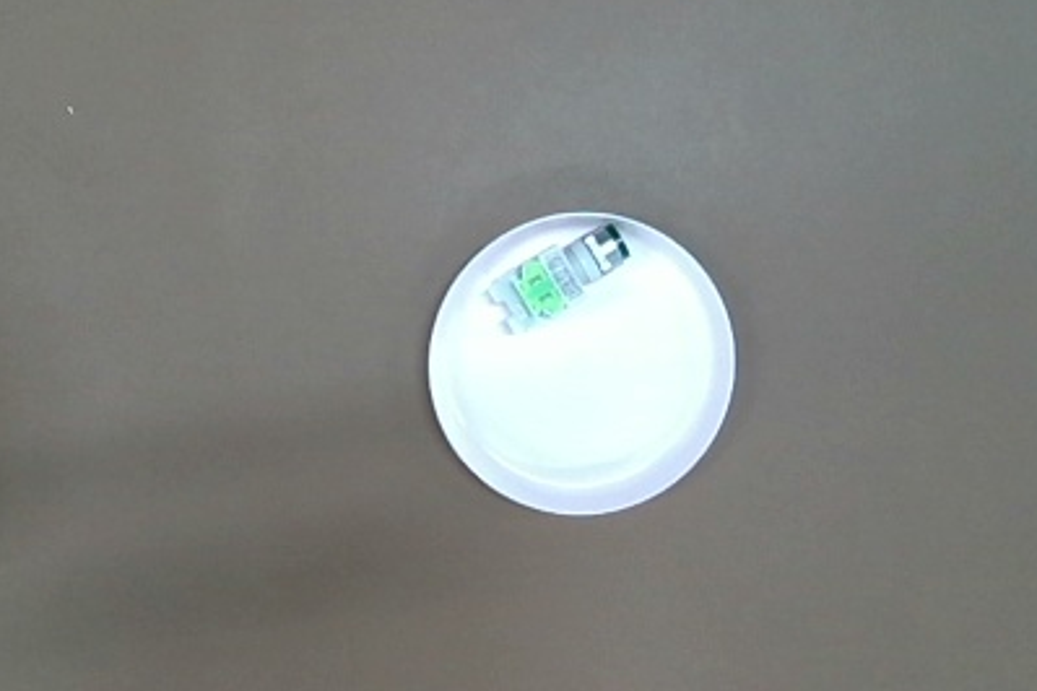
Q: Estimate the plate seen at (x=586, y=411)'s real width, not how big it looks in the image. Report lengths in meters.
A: approximately 0.185 m
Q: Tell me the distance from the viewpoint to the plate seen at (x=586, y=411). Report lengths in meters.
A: approximately 0.627 m
